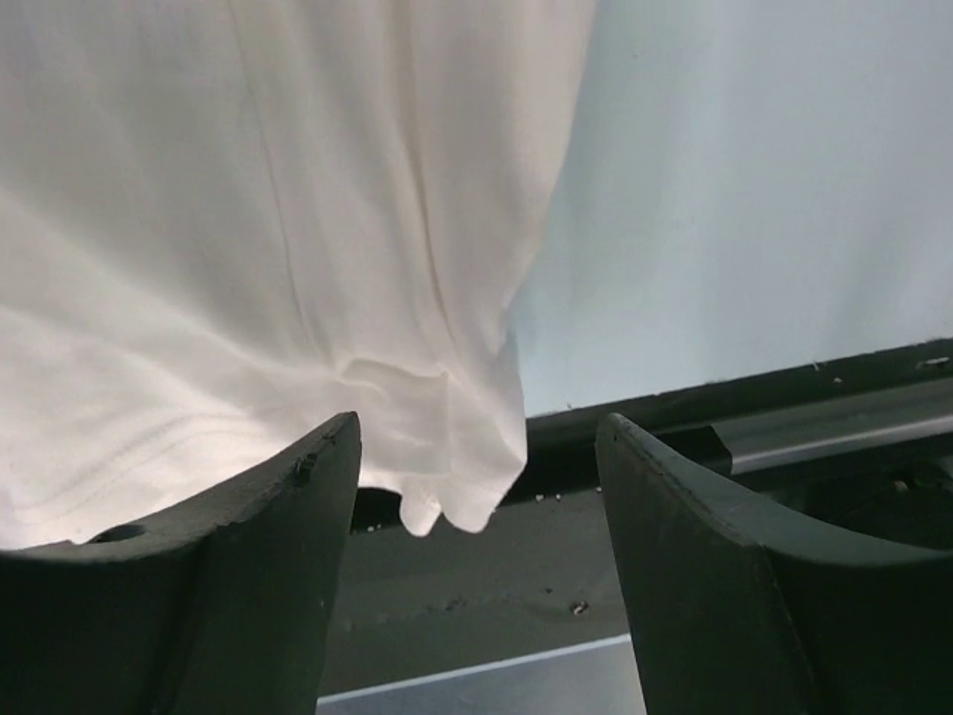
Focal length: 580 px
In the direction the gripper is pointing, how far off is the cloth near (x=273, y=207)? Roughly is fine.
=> About 4 cm along the axis.
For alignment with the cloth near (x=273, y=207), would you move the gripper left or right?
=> From what I can see, left.
